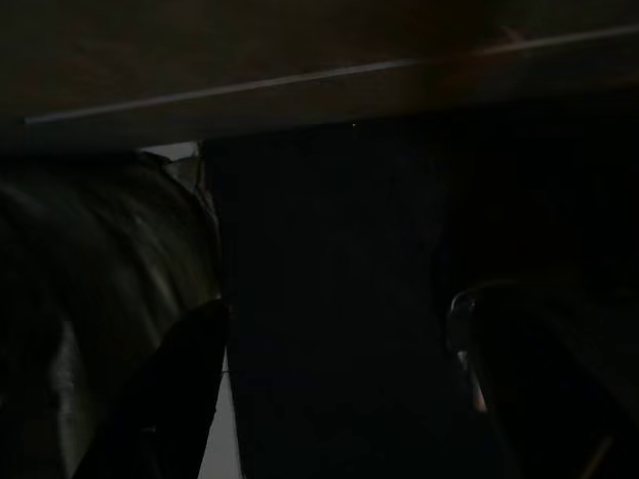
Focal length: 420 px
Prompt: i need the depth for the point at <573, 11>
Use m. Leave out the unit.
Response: 0.25

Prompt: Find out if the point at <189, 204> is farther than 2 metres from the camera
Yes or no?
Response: No

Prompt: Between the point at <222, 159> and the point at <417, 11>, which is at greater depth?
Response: point at <222, 159>

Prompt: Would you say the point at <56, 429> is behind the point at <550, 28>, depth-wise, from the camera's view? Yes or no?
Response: Yes

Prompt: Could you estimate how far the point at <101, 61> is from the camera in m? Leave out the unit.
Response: 0.25

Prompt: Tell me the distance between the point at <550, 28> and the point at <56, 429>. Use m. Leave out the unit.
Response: 0.58

